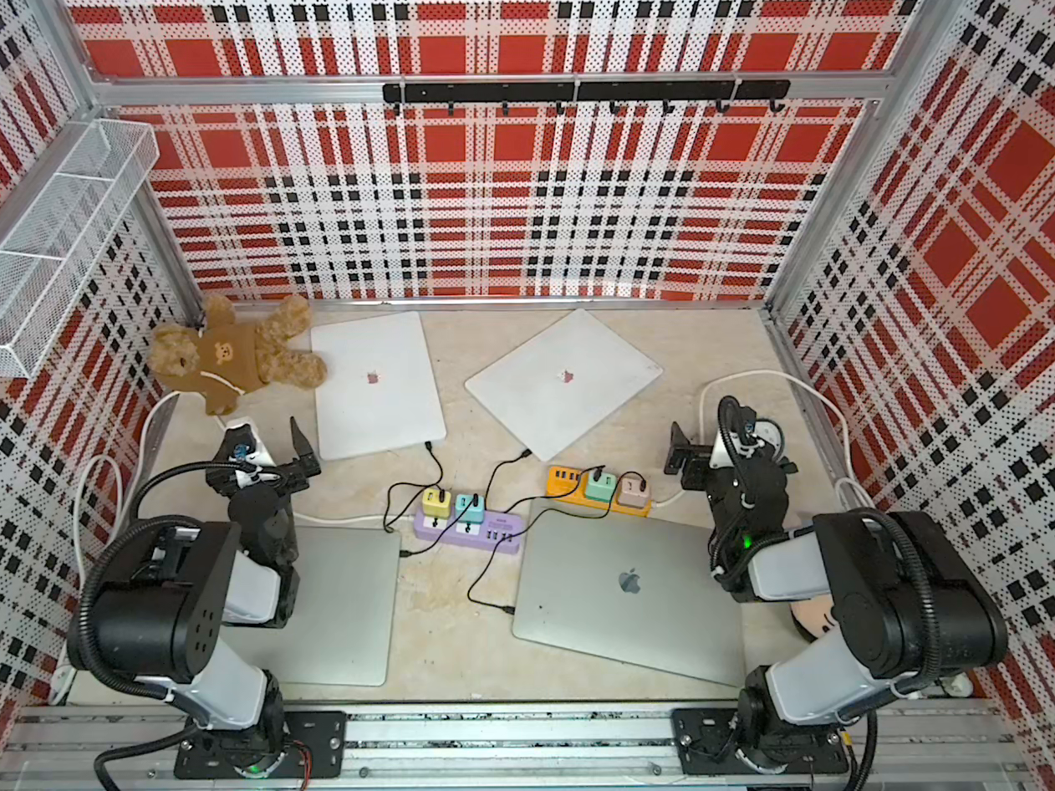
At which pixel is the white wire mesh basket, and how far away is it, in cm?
(5, 322), 69.5 cm
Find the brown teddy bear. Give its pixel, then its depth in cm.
(222, 357), 104.7 cm
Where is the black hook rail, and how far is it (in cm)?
(506, 94), 89.7 cm
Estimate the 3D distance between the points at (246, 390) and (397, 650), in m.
0.51
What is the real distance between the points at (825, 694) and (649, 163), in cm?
80.6
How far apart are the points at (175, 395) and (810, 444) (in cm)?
110.9
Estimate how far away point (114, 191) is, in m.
0.80
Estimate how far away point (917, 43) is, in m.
0.85
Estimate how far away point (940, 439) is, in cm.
86.1
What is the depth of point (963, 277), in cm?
81.5
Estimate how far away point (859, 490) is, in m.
1.01
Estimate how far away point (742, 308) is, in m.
1.27
